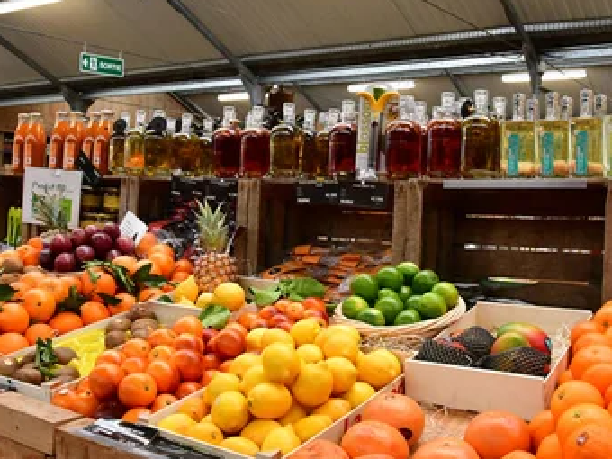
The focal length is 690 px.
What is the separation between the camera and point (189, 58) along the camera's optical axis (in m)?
12.0

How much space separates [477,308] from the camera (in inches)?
81.9

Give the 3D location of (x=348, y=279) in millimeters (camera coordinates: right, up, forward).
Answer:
(148, -172, 2419)

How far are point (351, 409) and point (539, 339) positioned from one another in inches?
21.4

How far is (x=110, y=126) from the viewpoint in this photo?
345 centimetres

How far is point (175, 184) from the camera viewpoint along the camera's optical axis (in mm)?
2901

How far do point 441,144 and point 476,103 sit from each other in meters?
0.19

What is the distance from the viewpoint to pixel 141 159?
3.19 meters

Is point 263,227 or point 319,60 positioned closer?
point 263,227

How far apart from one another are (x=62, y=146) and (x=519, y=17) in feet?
22.4

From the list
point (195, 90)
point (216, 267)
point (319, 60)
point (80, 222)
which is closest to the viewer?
point (216, 267)

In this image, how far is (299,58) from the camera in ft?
35.9

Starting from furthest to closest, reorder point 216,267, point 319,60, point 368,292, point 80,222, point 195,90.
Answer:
point 195,90 > point 319,60 > point 80,222 > point 216,267 > point 368,292

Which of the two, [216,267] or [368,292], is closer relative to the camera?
[368,292]

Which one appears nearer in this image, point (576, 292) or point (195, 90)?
point (576, 292)

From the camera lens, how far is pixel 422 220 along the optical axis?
2.25 m

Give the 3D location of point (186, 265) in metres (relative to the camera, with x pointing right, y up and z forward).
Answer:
(-0.46, -0.13, 2.67)

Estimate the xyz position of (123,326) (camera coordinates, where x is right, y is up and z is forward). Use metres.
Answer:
(-0.56, -0.29, 2.15)

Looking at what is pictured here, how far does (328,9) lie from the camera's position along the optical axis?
9716mm

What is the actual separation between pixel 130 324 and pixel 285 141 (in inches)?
37.3

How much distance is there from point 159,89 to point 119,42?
4.70 ft

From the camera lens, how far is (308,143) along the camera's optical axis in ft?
8.91

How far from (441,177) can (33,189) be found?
82.2 inches
